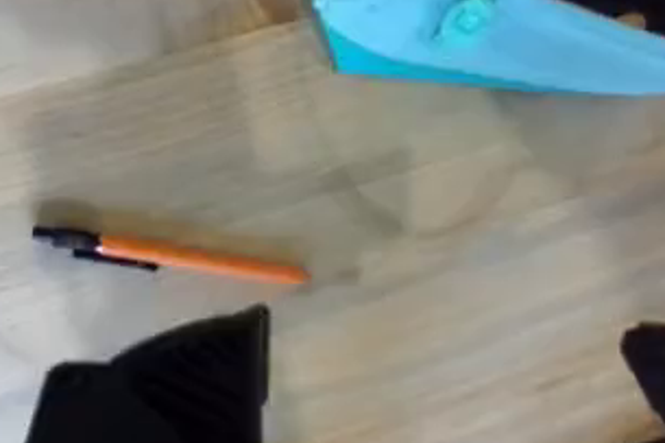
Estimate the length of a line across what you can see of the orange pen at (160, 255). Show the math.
Real size ≈ 14.4 cm
Edges: (34, 237), (308, 277)
Size in pixels = sqrt((308 - 34)^2 + (277 - 237)^2) = 277 px
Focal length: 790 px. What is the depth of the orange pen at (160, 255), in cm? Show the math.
Distance = focal length * real size / size in pixels = 790 * 14.4 / 277 = 41.1 cm
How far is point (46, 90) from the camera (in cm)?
38.1
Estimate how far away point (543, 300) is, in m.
0.48
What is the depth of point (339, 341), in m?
0.45
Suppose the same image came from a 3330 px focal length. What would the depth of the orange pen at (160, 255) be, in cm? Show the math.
Distance = focal length * real size / size in pixels = 3330 * 14.4 / 277 = 173.1 cm
